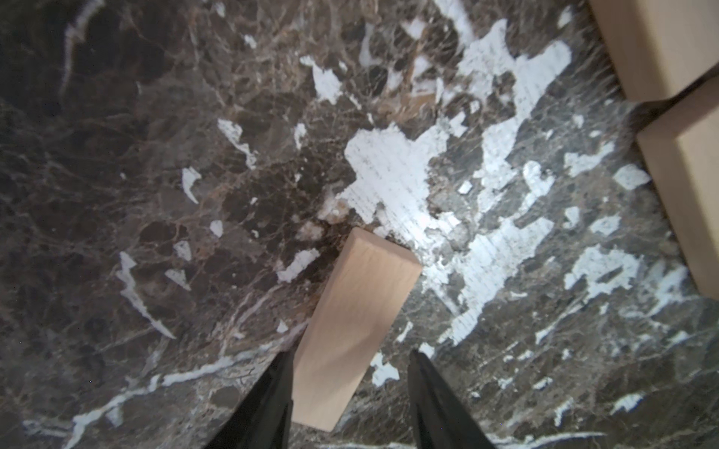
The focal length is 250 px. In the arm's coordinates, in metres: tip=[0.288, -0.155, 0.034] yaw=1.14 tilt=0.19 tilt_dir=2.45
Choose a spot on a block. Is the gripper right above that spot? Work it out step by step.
Block: pixel (375, 273)
Going straight down, the gripper lands at: (350, 347)
Offset right in the image ~ 0.010 m
Offset up in the image ~ 0.032 m
Image right, in the arm's axes = (cos(yaw), sin(yaw)) = (cos(1.14), sin(1.14)) = (0.418, 0.909)
Image up, in the arm's axes = (-sin(yaw), cos(yaw)) = (-0.909, 0.418)
Move = offset right * image right + offset up * image up = 0.010 * (0.418, 0.909) + 0.032 * (-0.909, 0.418) = (-0.025, 0.022) m
Goal = tip + move = (0.288, -0.155) + (-0.025, 0.022) = (0.263, -0.133) m
Length of the move = sqrt((-0.025)**2 + 0.022**2) = 0.033 m
Lined up (within 0.02 m)? 0.033 >= 0.02, so no
